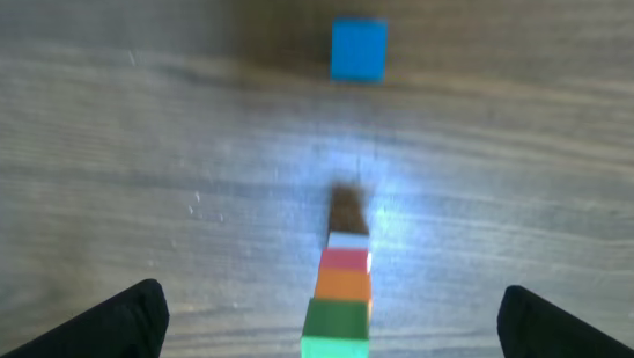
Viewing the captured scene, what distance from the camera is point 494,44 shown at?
0.663 feet

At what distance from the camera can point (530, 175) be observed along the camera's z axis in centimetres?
21.7

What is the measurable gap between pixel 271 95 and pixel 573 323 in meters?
0.184

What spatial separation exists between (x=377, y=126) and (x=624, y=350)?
16.7 cm

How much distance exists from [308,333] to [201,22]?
0.175 m

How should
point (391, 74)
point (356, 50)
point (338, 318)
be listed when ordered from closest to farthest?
point (338, 318), point (356, 50), point (391, 74)

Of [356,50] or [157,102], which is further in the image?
[157,102]

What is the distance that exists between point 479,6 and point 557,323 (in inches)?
7.03

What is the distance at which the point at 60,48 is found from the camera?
8.96 inches

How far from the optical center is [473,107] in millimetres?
211

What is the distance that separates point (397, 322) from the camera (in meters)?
0.252

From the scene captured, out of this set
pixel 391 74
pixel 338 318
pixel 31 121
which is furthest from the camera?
pixel 31 121

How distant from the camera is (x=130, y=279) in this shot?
263 mm

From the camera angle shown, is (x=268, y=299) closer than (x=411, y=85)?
No

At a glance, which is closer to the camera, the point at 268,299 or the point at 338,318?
the point at 338,318

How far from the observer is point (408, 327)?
0.826ft

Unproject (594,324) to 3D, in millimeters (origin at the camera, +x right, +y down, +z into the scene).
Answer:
(181, 95, 238)

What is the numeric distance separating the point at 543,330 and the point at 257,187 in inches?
7.19

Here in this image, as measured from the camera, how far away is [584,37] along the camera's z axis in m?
0.199

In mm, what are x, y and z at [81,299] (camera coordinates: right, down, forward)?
(-167, 85, 271)

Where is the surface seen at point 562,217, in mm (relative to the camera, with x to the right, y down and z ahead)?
(148, 23, 222)

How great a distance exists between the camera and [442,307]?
0.805 ft

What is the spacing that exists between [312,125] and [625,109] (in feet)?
0.581
